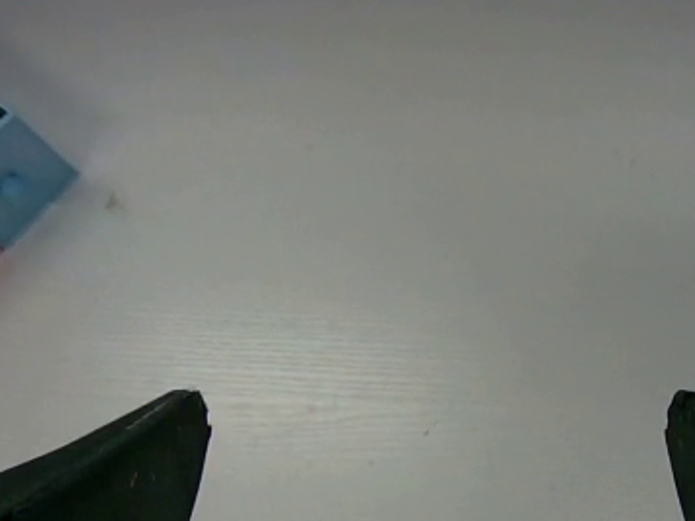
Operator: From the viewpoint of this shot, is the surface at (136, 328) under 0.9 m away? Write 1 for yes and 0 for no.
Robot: 1
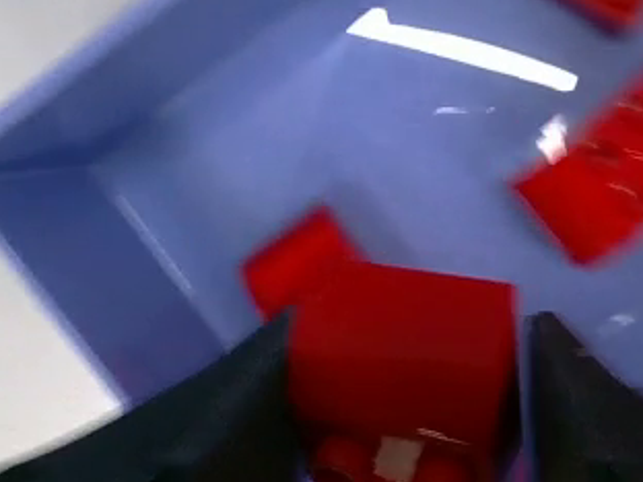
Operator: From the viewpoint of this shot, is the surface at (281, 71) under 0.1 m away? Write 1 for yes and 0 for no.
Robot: 0
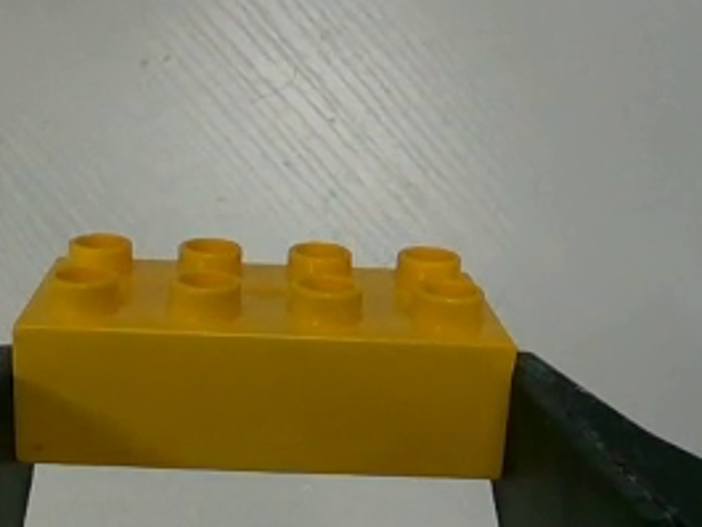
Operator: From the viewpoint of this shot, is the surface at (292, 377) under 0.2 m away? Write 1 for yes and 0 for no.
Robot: 1
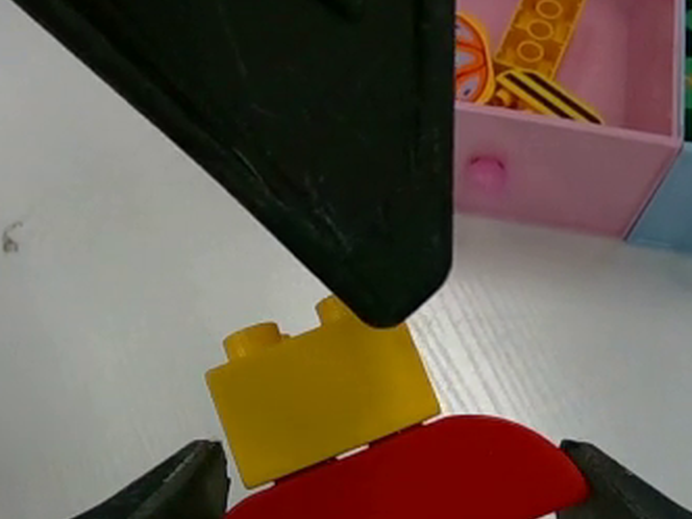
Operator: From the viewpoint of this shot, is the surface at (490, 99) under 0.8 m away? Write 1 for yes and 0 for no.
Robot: 1
